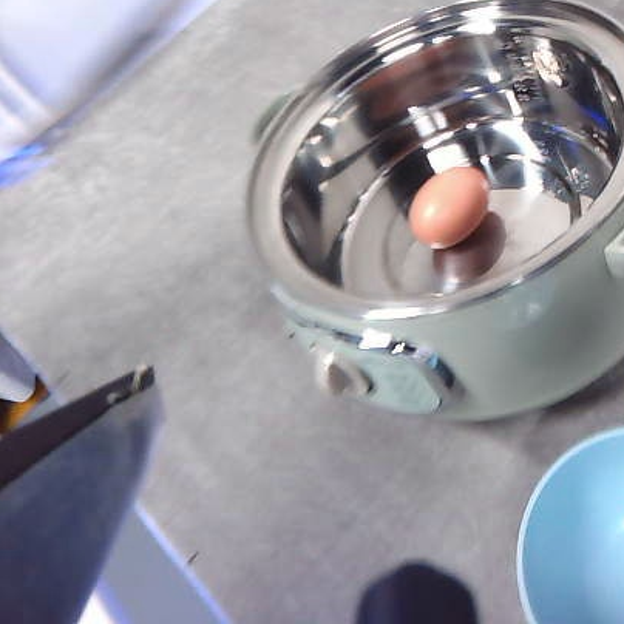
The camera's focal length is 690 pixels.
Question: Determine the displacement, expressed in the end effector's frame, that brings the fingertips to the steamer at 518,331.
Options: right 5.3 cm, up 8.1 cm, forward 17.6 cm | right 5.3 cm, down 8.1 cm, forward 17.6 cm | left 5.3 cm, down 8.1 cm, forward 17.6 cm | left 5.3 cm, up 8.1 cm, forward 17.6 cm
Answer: right 5.3 cm, down 8.1 cm, forward 17.6 cm

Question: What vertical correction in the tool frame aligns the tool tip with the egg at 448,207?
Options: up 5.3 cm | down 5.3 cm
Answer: down 5.3 cm

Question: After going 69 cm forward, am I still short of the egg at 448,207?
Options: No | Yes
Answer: No

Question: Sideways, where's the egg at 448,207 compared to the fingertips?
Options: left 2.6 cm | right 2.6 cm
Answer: right 2.6 cm

